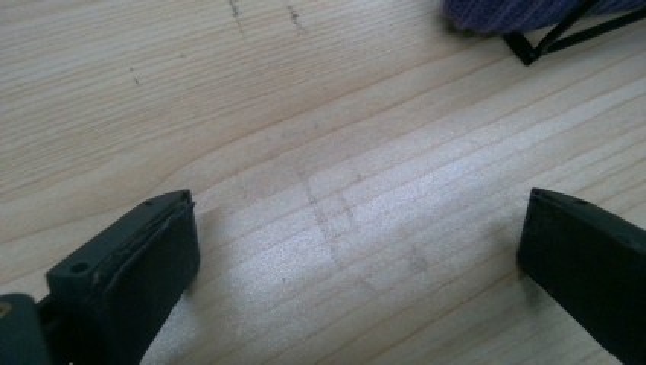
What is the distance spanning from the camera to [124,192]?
107 millimetres

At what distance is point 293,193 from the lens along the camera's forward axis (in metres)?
0.11

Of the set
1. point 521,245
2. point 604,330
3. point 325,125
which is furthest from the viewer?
point 325,125

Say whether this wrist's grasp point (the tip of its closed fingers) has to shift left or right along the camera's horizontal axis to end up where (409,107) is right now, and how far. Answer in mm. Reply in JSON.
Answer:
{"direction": "right", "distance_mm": 21}

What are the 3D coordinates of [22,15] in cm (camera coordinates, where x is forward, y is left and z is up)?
(13.2, 12.1, 6.7)

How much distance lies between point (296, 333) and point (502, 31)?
0.397 feet

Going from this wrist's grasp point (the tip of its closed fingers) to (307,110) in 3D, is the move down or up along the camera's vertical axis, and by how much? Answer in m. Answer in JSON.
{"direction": "up", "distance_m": 0.033}

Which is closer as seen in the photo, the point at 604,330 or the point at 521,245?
the point at 604,330

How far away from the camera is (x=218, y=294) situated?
9.7 cm

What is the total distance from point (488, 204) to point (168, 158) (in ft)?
0.35

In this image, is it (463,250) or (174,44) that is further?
(174,44)

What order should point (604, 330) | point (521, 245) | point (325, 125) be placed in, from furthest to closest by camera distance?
point (325, 125) → point (521, 245) → point (604, 330)

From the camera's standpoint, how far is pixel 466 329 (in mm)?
92

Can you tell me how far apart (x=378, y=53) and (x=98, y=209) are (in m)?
0.11

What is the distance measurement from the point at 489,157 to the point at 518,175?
0.42 inches

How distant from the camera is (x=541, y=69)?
120 millimetres

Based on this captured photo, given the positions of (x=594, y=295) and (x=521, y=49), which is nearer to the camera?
(x=594, y=295)

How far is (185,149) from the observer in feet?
0.37

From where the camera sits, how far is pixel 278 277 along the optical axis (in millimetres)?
98

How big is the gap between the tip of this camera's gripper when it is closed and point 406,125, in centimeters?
3.3

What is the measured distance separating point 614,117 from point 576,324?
72 mm

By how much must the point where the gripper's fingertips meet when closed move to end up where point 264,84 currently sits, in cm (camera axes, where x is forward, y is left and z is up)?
(0.7, 3.1, 4.3)

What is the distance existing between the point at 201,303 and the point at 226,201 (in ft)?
0.10

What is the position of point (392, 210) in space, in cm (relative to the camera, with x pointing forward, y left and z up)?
(10.4, -2.2, -0.9)

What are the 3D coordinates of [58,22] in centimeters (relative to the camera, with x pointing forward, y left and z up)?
(13.1, 10.6, 6.4)

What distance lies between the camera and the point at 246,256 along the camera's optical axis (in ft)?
0.33

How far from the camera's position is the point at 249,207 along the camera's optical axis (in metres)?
0.10
